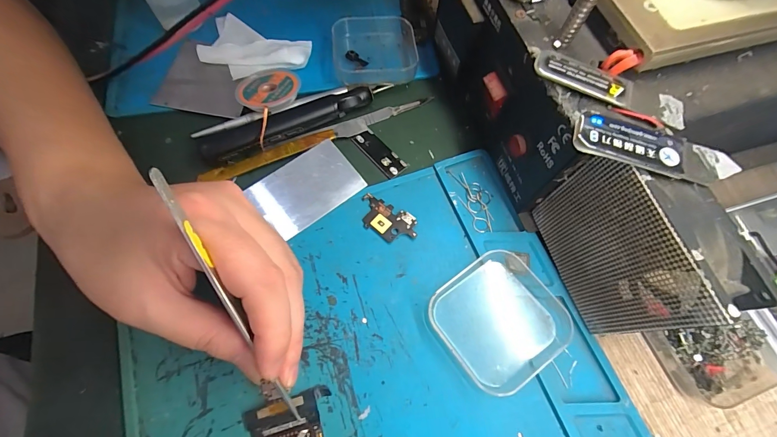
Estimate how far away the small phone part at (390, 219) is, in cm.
22.0
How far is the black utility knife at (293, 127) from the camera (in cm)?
23.8
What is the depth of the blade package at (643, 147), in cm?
14.1
